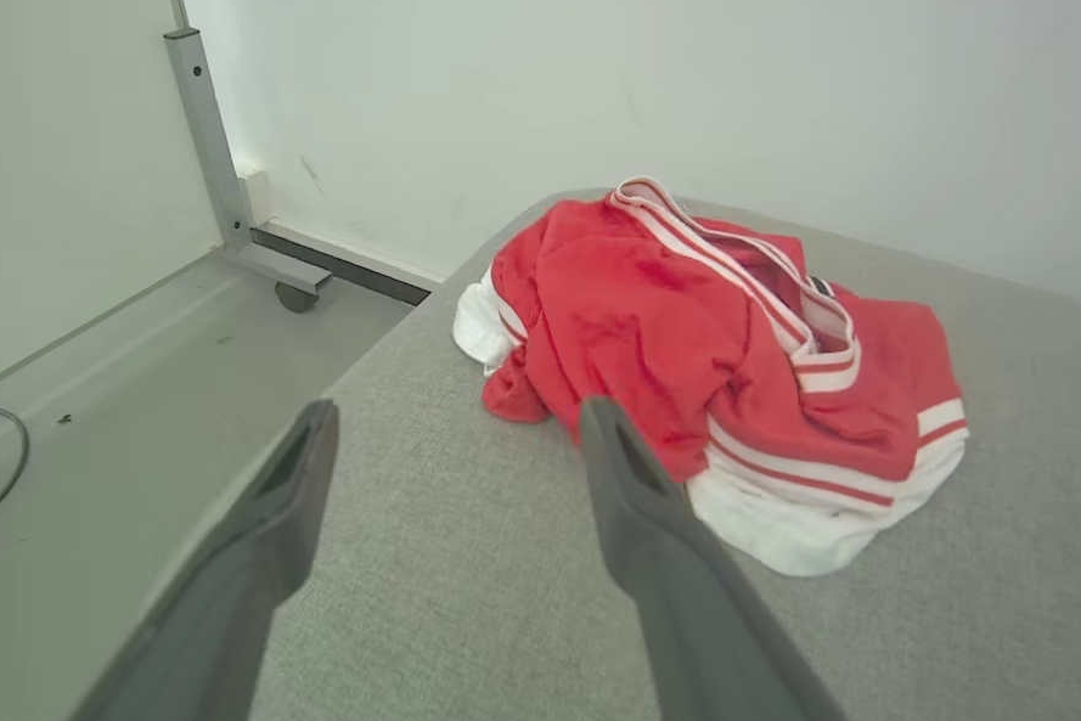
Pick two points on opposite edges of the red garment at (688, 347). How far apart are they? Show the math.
True size ~ 23.0 cm
Opposite edges: (505, 245), (938, 487)
Size in pixels = sqrt((938 - 505)**2 + (487 - 245)**2) = 496 px
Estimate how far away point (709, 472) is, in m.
0.247
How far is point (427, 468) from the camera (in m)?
0.283
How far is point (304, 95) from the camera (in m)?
0.796
